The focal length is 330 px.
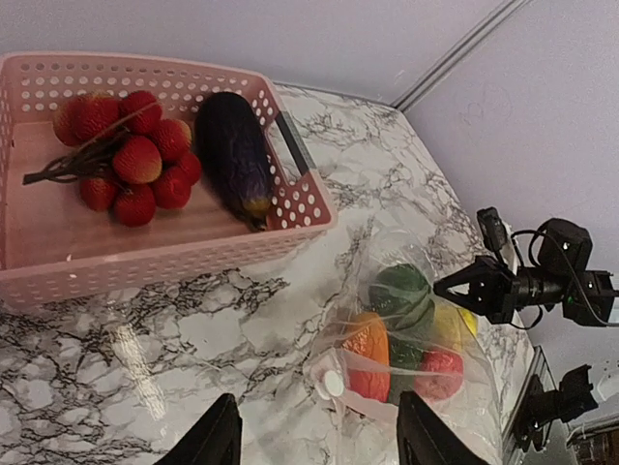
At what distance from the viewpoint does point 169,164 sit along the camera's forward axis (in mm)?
267

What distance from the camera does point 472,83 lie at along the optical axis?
0.68 meters

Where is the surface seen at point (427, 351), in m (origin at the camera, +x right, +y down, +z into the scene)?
(0.123, 0.124, 0.333)

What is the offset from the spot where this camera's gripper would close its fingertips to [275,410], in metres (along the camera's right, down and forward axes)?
(-0.037, 0.097, 0.166)

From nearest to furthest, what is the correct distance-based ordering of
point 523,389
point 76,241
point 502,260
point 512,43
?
point 76,241 → point 502,260 → point 523,389 → point 512,43

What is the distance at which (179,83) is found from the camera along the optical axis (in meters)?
0.30

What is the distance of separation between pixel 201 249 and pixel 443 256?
461 millimetres

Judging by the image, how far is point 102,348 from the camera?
0.20m

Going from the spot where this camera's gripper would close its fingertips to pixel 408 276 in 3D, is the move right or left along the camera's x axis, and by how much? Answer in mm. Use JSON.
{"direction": "right", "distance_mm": 107}

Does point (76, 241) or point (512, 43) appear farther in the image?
point (512, 43)

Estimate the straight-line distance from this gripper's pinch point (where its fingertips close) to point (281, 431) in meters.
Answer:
0.20

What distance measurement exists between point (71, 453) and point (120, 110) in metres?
0.25

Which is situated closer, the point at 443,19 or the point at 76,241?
the point at 76,241

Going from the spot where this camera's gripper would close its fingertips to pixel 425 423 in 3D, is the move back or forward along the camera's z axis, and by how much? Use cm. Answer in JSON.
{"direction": "back", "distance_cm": 2.2}

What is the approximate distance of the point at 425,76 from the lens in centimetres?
72.5

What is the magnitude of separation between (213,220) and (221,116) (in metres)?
0.10

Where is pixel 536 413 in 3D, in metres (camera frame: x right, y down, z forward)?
(0.424, 0.334, 0.467)

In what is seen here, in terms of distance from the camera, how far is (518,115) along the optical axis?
2.019 feet

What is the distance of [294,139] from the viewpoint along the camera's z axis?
0.32 meters

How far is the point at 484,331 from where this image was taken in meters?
0.52

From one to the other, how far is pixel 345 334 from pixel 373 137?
426 mm

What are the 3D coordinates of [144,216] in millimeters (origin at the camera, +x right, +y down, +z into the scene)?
(-142, -19, 246)

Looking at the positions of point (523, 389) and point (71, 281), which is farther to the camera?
point (523, 389)

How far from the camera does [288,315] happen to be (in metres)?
0.32

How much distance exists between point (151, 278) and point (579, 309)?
1.670 ft

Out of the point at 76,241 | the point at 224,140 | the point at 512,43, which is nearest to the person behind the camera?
the point at 76,241

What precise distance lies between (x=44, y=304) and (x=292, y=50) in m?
0.50
